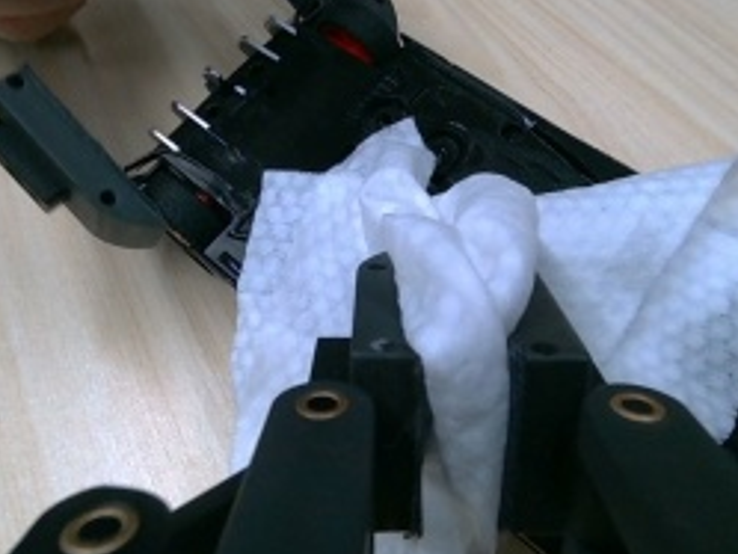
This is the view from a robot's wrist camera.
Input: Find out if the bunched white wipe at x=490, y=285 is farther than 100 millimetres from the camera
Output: no
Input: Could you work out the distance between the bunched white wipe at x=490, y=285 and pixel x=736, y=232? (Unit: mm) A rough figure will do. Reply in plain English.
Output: Looks like 39 millimetres.
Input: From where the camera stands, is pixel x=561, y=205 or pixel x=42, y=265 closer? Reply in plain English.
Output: That would be pixel x=561, y=205.
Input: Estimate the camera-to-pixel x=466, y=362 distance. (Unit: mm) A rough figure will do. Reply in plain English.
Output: The camera is 73 millimetres from pixel x=466, y=362.
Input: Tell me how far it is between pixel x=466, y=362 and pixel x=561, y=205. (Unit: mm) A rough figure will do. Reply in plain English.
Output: Straight line: 33 millimetres.
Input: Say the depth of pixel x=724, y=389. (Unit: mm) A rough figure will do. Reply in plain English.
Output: Its depth is about 89 millimetres.
